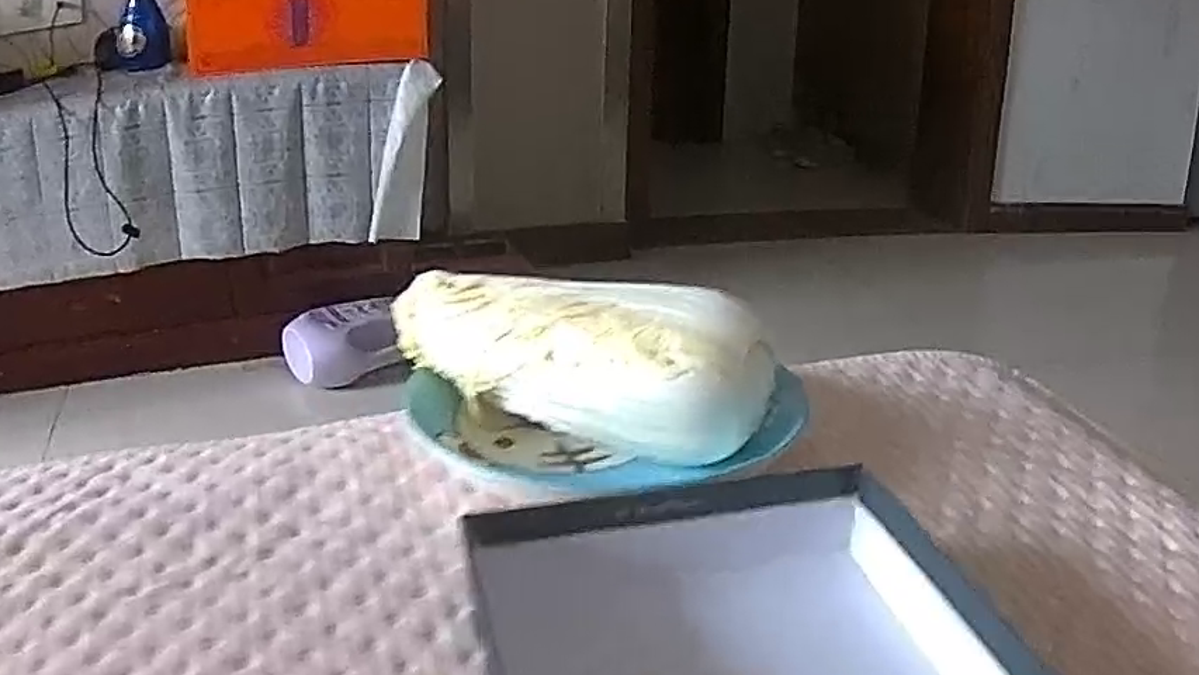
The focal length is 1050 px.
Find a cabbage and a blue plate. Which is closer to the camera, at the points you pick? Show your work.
Cabbage: at (641, 369), depth ≈ 48.4 cm
Blue plate: at (532, 445), depth ≈ 53.5 cm
Compare the depths: 48.4 < 53.5
Closer to the camera: cabbage
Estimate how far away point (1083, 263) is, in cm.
259.8
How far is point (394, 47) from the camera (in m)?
1.59
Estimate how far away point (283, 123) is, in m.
1.57
